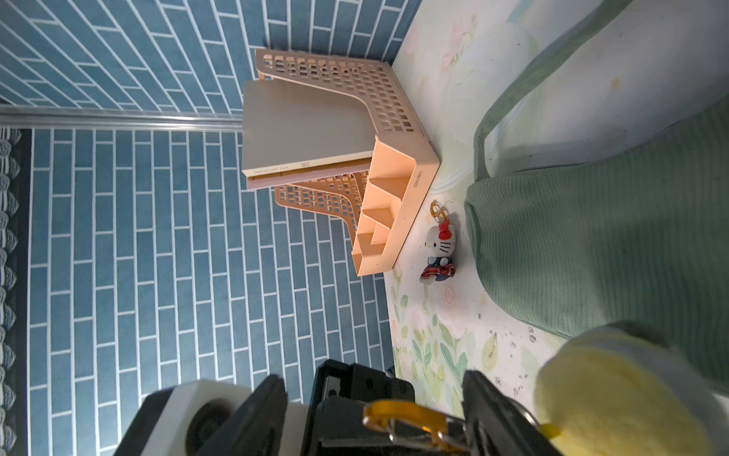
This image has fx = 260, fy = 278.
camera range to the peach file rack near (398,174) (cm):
46.6
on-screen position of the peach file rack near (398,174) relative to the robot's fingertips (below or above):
above
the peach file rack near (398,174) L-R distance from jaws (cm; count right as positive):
+5.3
